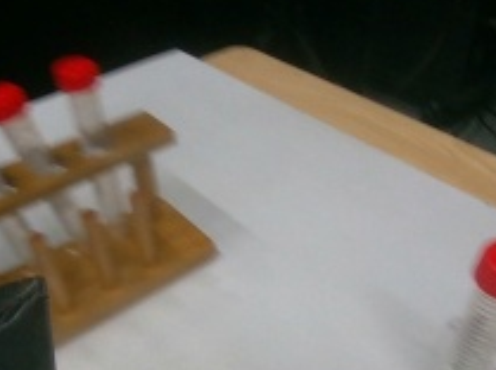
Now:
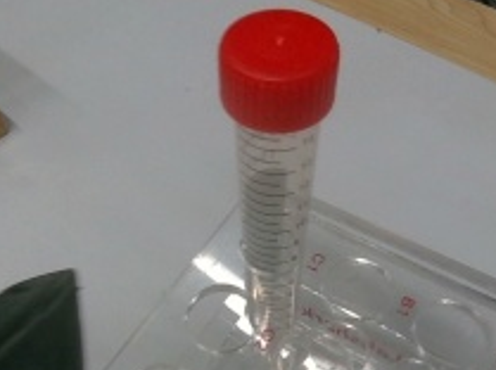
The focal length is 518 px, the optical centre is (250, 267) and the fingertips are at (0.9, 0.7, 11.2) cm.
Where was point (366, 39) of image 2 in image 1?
[478, 210]
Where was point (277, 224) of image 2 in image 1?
[480, 347]
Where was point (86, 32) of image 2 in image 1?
[264, 186]
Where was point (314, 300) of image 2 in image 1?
out of view
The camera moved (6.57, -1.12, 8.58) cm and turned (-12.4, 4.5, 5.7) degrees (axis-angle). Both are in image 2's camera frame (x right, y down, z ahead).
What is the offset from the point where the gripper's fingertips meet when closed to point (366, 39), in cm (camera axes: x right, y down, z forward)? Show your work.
In image 1: (478, 210)
Lens distortion: small
With the camera's turn undone = (478, 210) rotated by (12.4, -4.5, -5.7) degrees = (429, 74)
Parallax in x = 429 - 366 = 63 px
Pixels from centre = 429 - 250 = 179 px
Depth = (focal length * move right - pixels from centre * move ahead) / parallax = (518 * 6.57 - 179 * 8.58) / 63 = (3403.26 - 1535.82) / 63 = 1867.44 / 63 = 29.6 cm
Right of the camera = (x - centre x) * depth / focal length = (366 - 250) * 29.6 / 518 = 6.6 cm
Down from the camera = (y - centre y) * depth / focal length = (39 - 267) * 29.6 / 518 = -13.0 cm
Offset = (right, down, depth) - fingertips = (6.6, -13.0, 29.6) - (0.9, 0.7, 11.2) = (5.7, -13.7, 18.4) cm
Is that point where the fingertips would close? no
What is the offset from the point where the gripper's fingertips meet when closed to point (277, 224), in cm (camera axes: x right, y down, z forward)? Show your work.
In image 1: (480, 347)
Lens distortion: small
With the camera's turn undone = (480, 347) rotated by (12.4, -4.5, -5.7) degrees = (433, 213)
Parallax in x = 433 - 277 = 156 px
Pixels from centre = 433 - 250 = 183 px
Depth = (focal length * move right - pixels from centre * move ahead) / parallax = (518 * 6.57 - 183 * 8.58) / 156 = (3403.26 - 1570.14) / 156 = 1833.12 / 156 = 11.8 cm
Right of the camera = (x - centre x) * depth / focal length = (277 - 250) * 11.8 / 518 = 0.6 cm
Down from the camera = (y - centre y) * depth / focal length = (224 - 267) * 11.8 / 518 = -1.0 cm
Offset = (right, down, depth) - fingertips = (0.6, -1.0, 11.8) - (0.9, 0.7, 11.2) = (-0.3, -1.7, 0.6) cm
Is that point where the fingertips would close? maybe
